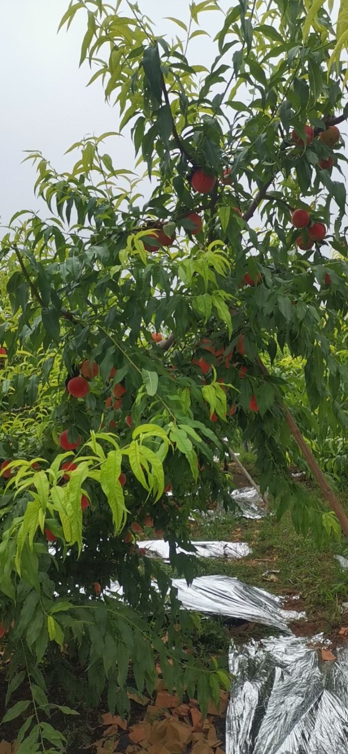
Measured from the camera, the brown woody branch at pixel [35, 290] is 206 cm away.
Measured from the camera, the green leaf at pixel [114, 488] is 149 cm away.
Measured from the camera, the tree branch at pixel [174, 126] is 212 cm away.
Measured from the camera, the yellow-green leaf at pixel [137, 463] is 152 cm away.
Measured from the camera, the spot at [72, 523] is 154 cm away.
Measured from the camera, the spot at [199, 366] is 228 cm away.
